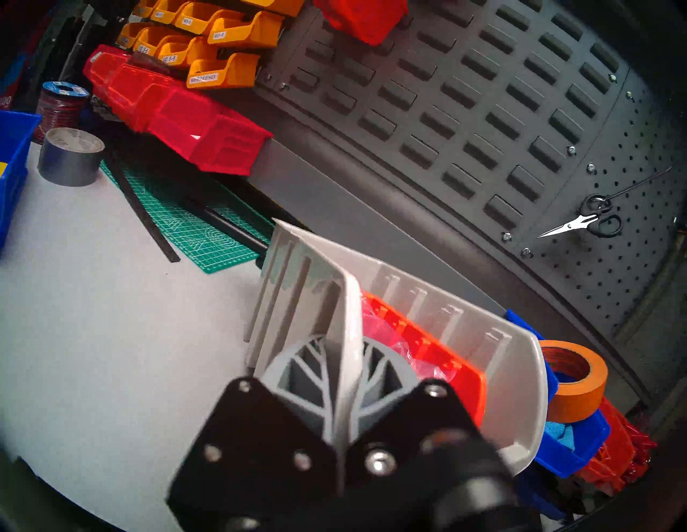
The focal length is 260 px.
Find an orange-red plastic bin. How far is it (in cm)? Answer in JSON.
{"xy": [206, 132], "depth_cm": 29.1}
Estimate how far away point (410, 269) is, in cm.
37.3
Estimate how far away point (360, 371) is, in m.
0.086
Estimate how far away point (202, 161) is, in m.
0.318
